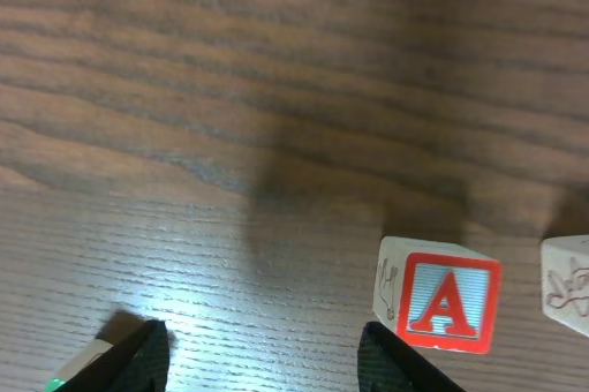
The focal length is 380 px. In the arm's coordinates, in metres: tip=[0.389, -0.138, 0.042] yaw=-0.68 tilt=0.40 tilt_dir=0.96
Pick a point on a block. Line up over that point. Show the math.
Block: pixel (437, 280)
Going straight down, the gripper lands at: (260, 285)
Gap right in the picture ≈ 0.054 m
Gap up in the picture ≈ 0.011 m
Picture right, in the arm's axes = (cos(yaw), sin(yaw)) = (cos(-0.68), sin(-0.68)) = (0.778, -0.629)
Picture up, in the arm's axes = (-sin(yaw), cos(yaw)) = (0.629, 0.778)
Move = gap right × picture right + gap up × picture up = 0.054 × (0.778, -0.629) + 0.011 × (0.629, 0.778) = (0.049, -0.025) m
New position = tip + move = (0.389, -0.138) + (0.049, -0.025) = (0.438, -0.163) m
Distance to move = √(0.049² + (-0.025)²) = 0.055 m
Lined up before moving (within 0.02 m)? 0.055 ≥ 0.02, so no
